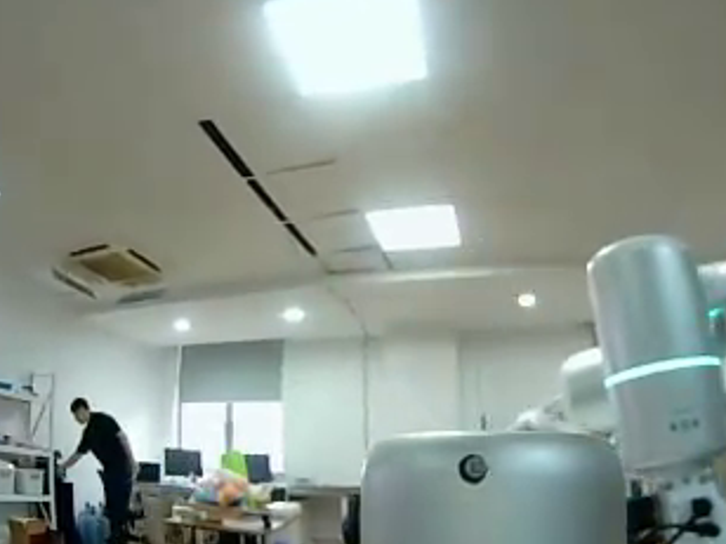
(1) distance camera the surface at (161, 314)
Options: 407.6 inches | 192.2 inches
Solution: 192.2 inches
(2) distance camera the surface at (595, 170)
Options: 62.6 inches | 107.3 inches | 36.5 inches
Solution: 107.3 inches
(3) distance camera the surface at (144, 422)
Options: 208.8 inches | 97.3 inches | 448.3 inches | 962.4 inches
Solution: 208.8 inches
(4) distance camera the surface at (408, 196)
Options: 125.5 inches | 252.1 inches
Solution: 125.5 inches
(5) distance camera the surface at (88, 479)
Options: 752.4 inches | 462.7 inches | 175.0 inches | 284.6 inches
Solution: 175.0 inches
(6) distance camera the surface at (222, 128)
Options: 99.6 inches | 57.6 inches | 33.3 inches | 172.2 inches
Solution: 99.6 inches
